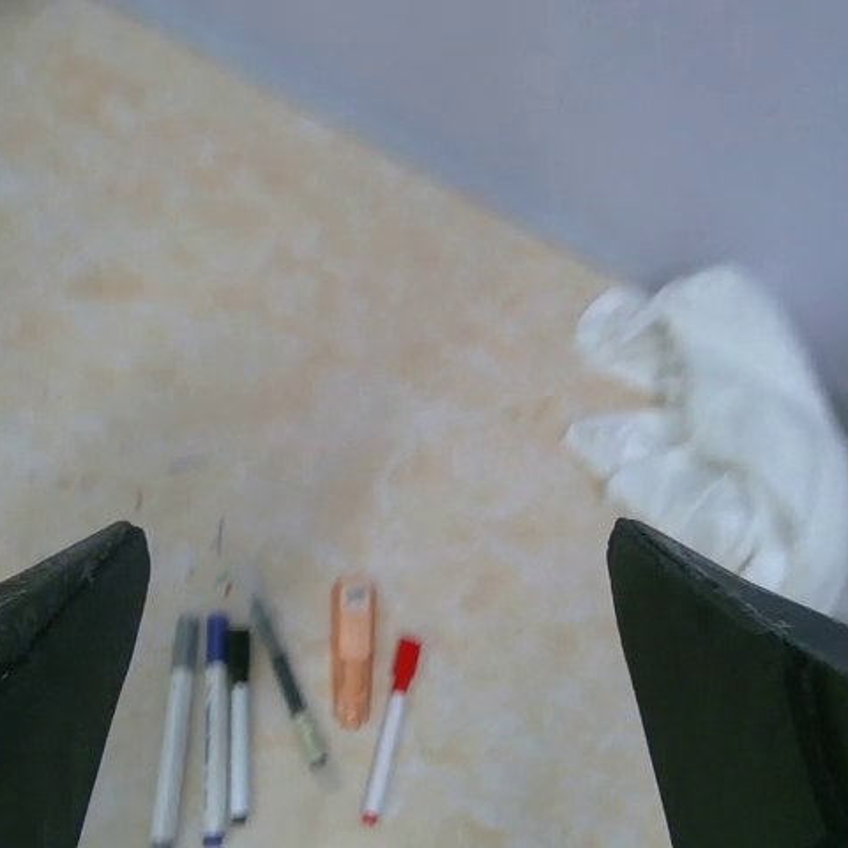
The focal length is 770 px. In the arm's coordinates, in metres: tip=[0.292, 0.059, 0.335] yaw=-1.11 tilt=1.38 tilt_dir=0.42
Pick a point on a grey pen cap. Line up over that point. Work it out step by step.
Grey pen cap: pixel (188, 626)
Where the gripper would land: (248, 742)
Gap right in the picture ~ -0.041 m
Gap up in the picture ~ 0.063 m
Picture right, in the arm's axes = (cos(yaw), sin(yaw)) = (cos(-1.11), sin(-1.11)) = (0.445, -0.896)
Picture up, in the arm's axes = (-sin(yaw), cos(yaw)) = (0.896, 0.445)
Move = gap right * picture right + gap up * picture up = -0.041 * (0.445, -0.896) + 0.063 * (0.896, 0.445) = (0.038, 0.065) m
Goal = tip + move = (0.292, 0.059) + (0.038, 0.065) = (0.330, 0.124) m
Distance to move = sqrt(0.038**2 + 0.065**2) = 0.075 m
Lined up before the move (within 0.02 m)? 0.075 >= 0.02, so no
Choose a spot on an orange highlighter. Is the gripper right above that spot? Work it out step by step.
Orange highlighter: pixel (354, 596)
Where the gripper would land: (248, 742)
Gap right in the picture ~ 0.054 m
Gap up in the picture ~ 0.085 m
Picture right, in the arm's axes = (cos(yaw), sin(yaw)) = (cos(-1.11), sin(-1.11)) = (0.445, -0.896)
Picture up, in the arm's axes = (-sin(yaw), cos(yaw)) = (0.896, 0.445)
Move = gap right * picture right + gap up * picture up = 0.054 * (0.445, -0.896) + 0.085 * (0.896, 0.445) = (0.100, -0.011) m
Goal = tip + move = (0.292, 0.059) + (0.100, -0.011) = (0.392, 0.048) m
Distance to move = sqrt(0.100**2 + (-0.011)**2) = 0.101 m
Lined up (within 0.02 m)? 0.101 >= 0.02, so no
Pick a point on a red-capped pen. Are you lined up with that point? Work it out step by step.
Red-capped pen: pixel (407, 654)
Where the gripper would land: (248, 742)
Gap right in the picture ~ 0.088 m
Gap up in the picture ~ 0.052 m
Picture right, in the arm's axes = (cos(yaw), sin(yaw)) = (cos(-1.11), sin(-1.11)) = (0.445, -0.896)
Picture up, in the arm's axes = (-sin(yaw), cos(yaw)) = (0.896, 0.445)
Move = gap right * picture right + gap up * picture up = 0.088 * (0.445, -0.896) + 0.052 * (0.896, 0.445) = (0.086, -0.056) m
Goal = tip + move = (0.292, 0.059) + (0.086, -0.056) = (0.378, 0.003) m
Distance to move = sqrt(0.086**2 + (-0.056)**2) = 0.103 m
Lined up (within 0.02 m)? 0.103 >= 0.02, so no
